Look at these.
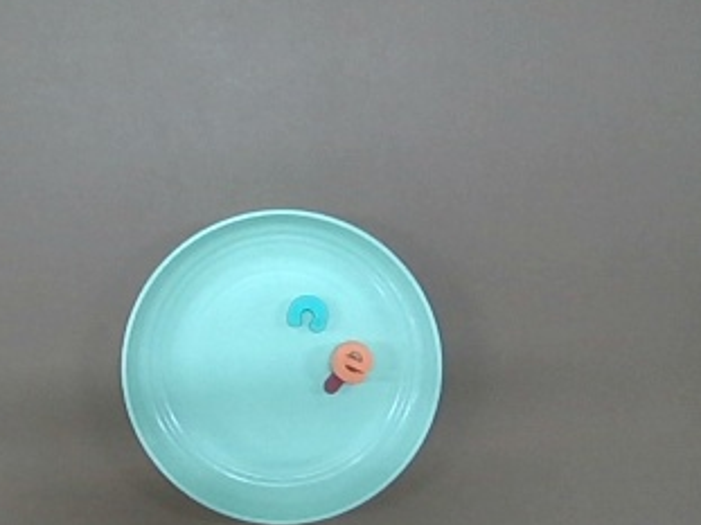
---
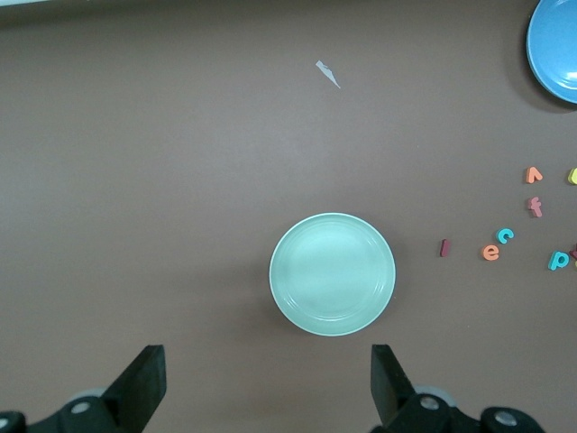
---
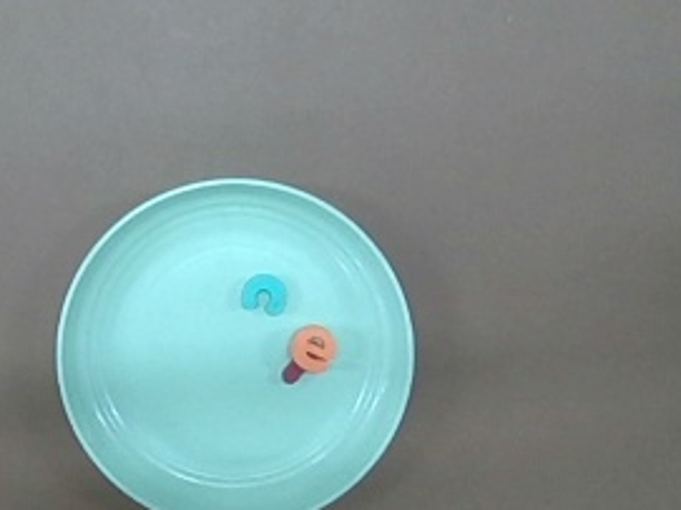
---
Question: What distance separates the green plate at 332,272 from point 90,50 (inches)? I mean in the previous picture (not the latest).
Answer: 20.5 inches

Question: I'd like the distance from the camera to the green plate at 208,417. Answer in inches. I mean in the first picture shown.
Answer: 21.7 inches

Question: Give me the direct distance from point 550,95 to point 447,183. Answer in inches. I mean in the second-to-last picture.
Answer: 8.3 inches

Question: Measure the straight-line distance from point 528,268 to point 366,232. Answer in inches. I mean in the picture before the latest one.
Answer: 11.1 inches

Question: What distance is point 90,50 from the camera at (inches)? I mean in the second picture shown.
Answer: 21.5 inches

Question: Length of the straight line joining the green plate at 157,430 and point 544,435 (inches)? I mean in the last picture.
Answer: 8.9 inches

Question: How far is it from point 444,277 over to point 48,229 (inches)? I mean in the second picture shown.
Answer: 25.9 inches

